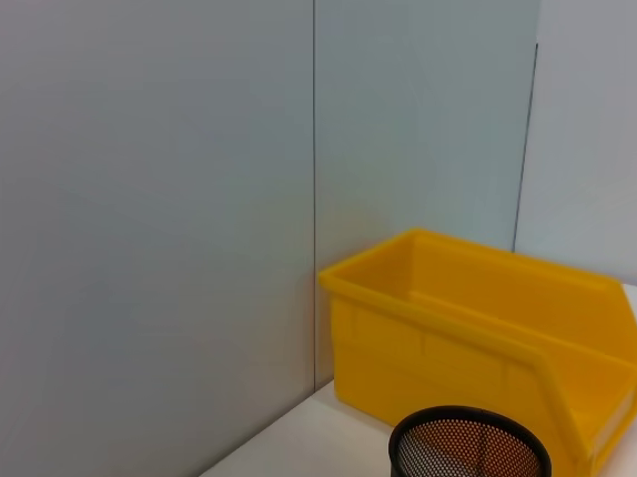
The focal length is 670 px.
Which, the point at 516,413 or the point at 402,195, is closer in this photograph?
the point at 516,413

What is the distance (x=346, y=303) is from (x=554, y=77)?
0.438 metres

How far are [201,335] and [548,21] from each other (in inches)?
21.95

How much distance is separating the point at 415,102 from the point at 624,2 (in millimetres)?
290

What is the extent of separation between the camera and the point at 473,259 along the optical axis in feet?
1.920

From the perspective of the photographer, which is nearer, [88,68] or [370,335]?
[88,68]

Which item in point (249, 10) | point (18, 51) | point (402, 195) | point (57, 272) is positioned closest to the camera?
point (18, 51)

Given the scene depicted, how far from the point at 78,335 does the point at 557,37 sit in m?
0.630

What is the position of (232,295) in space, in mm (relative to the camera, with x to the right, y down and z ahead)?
(-61, 41, 483)

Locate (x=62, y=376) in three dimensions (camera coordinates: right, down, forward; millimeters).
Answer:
(-145, 79, 386)

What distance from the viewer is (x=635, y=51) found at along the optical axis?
0.733 meters

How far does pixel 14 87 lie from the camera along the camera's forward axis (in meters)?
0.330

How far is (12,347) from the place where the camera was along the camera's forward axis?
359 mm

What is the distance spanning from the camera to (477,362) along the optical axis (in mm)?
458

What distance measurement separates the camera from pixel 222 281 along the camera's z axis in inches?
18.55

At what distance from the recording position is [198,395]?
0.478 meters

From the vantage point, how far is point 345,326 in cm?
53.1
